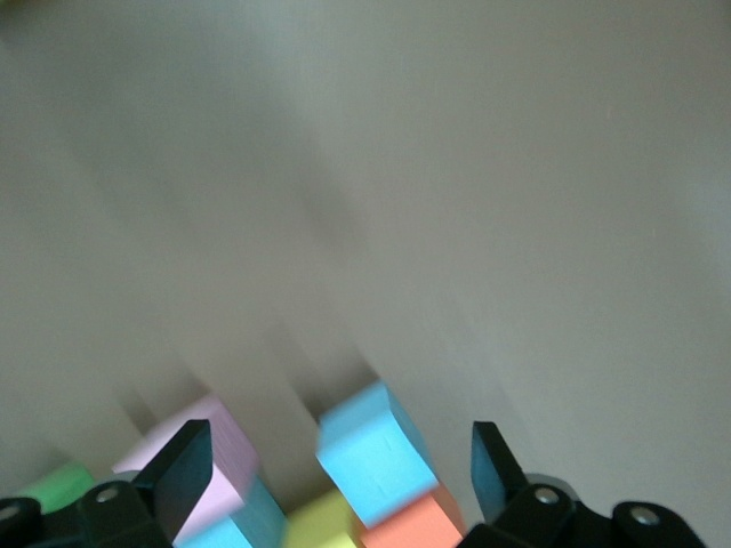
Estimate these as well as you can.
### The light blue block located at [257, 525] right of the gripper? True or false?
false

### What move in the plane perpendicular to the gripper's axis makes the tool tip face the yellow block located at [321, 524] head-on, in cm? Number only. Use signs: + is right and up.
-2.6, -13.9

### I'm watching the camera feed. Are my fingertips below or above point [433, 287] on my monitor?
below

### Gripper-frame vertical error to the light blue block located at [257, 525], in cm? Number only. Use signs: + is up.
-13.1

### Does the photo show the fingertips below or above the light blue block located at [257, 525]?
above

